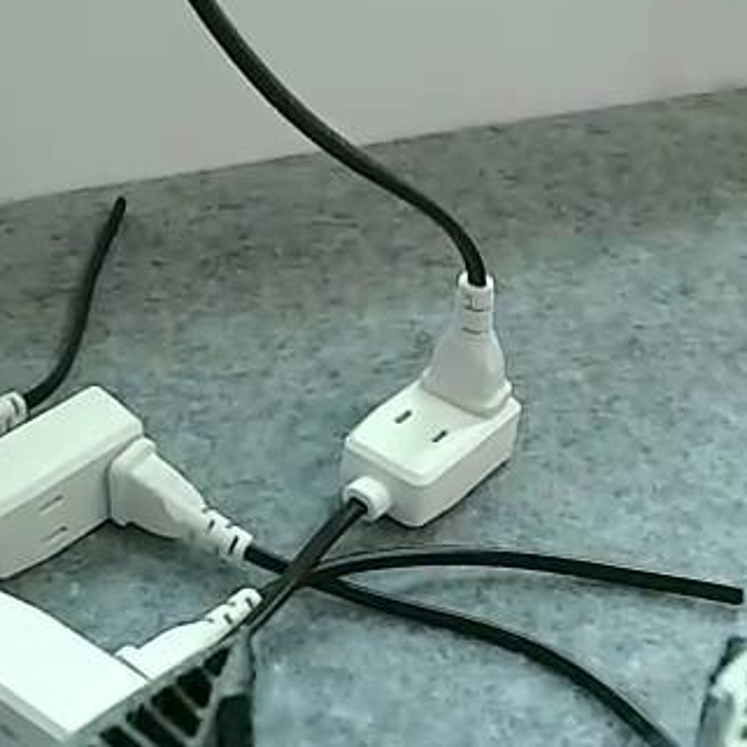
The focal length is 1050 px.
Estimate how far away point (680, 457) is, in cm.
30.8
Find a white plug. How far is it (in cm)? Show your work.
Pixel: (443, 434)
Edges: (410, 385), (509, 455)
Apparent size = sqrt((509 - 410)**2 + (455 - 385)**2) = 121 px
Physical size ~ 3.4 cm
Distance = focal length * physical size / apparent size = 1050 * 3.4 / 121 = 29.5 cm
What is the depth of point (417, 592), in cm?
26.5
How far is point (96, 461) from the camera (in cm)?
25.6
